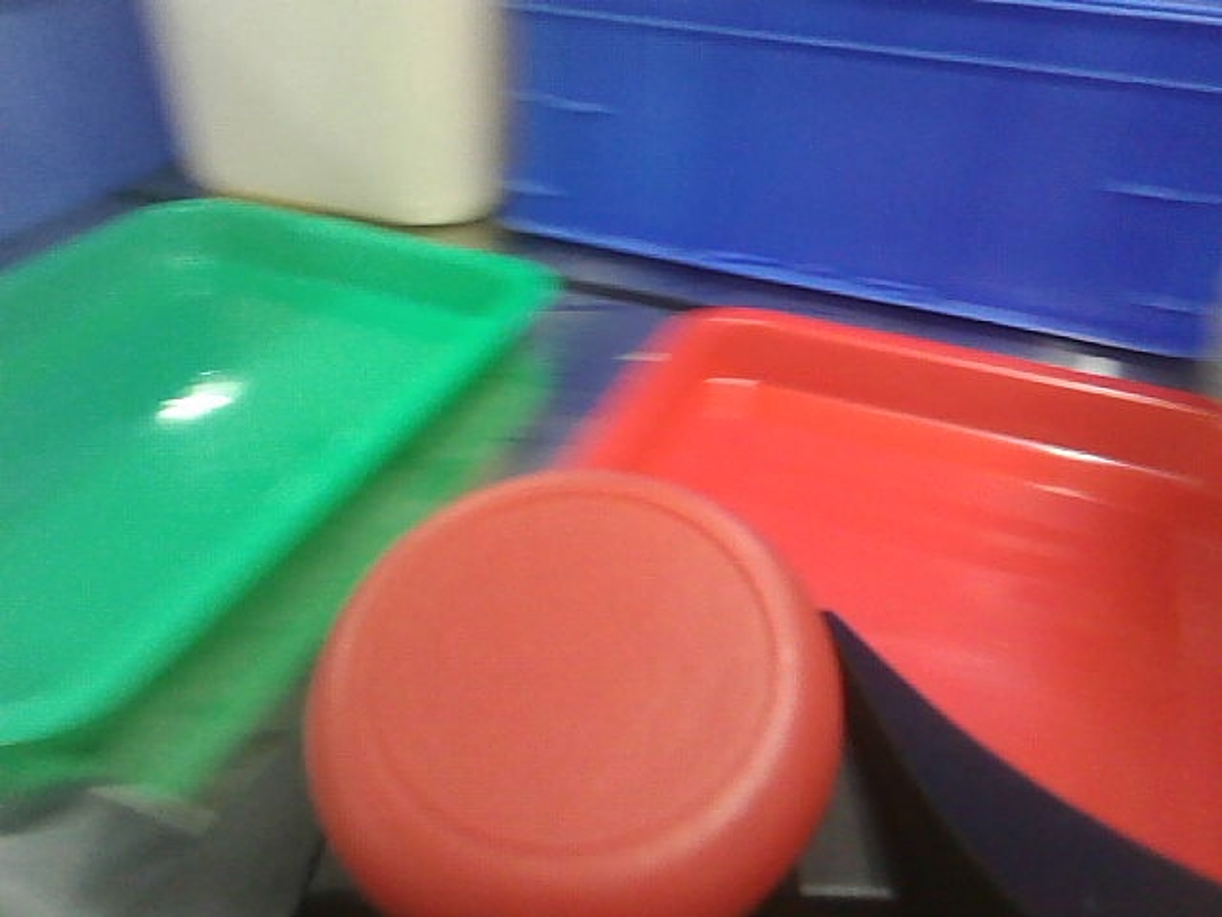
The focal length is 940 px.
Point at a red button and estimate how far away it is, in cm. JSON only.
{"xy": [575, 698], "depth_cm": 7.8}
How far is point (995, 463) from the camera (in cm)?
41.2
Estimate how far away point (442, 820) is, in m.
0.071
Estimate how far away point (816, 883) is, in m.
0.082
